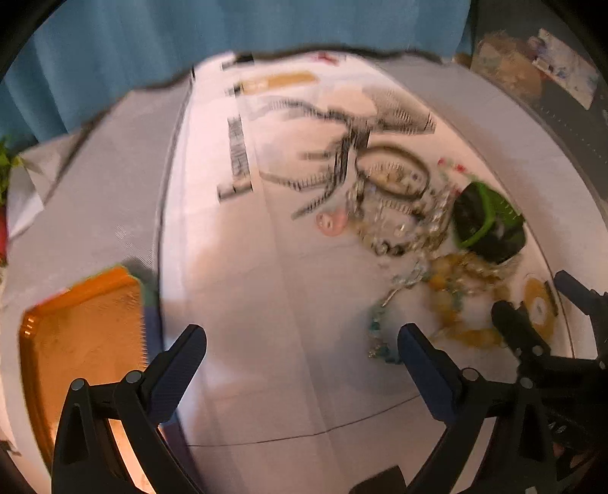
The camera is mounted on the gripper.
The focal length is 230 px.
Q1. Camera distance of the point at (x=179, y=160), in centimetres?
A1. 19.6 cm

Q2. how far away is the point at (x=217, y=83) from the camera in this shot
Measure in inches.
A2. 11.1 in

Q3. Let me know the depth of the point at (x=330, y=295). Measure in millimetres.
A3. 132 mm

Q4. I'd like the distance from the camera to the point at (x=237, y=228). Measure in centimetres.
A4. 15.6 cm

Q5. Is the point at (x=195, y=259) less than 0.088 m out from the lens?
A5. no

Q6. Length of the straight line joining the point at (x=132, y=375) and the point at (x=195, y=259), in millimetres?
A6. 96 mm

